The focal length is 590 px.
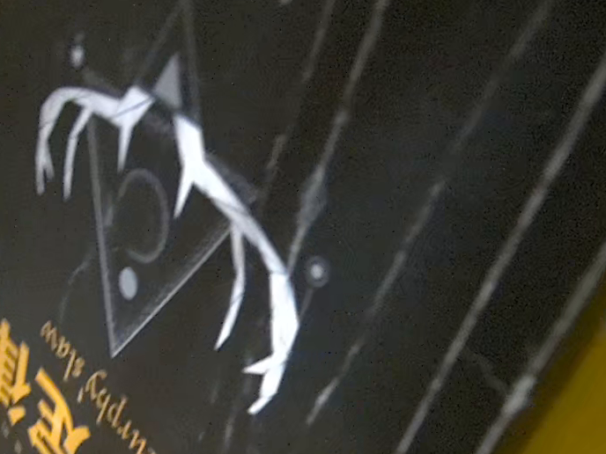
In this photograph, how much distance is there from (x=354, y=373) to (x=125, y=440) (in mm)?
58

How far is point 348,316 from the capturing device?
93 millimetres

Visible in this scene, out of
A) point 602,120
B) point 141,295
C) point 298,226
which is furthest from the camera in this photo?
point 141,295

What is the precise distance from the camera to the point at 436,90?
0.09m

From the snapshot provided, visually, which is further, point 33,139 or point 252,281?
point 33,139

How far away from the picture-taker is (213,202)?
0.360 feet

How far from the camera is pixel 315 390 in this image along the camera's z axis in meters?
0.10

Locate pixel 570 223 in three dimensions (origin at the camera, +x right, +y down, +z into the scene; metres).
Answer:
(0.030, 0.001, 0.077)

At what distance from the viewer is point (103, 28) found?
0.403ft

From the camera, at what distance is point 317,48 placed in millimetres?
96

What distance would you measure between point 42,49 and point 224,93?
0.06 meters

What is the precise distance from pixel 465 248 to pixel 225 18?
0.05 meters

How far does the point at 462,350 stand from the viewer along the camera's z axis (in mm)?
83

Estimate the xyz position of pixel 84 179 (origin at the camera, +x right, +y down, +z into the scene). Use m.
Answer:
(-0.049, -0.010, 0.129)

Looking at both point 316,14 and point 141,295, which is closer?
point 316,14

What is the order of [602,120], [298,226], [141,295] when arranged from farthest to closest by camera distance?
[141,295], [298,226], [602,120]

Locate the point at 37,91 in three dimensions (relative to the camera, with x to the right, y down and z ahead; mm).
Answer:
(-63, -30, 138)

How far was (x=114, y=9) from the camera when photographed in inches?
4.73

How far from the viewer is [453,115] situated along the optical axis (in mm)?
85

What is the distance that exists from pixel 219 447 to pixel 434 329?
46mm

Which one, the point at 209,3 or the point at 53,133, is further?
the point at 53,133

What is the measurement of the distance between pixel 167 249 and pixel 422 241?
52 millimetres
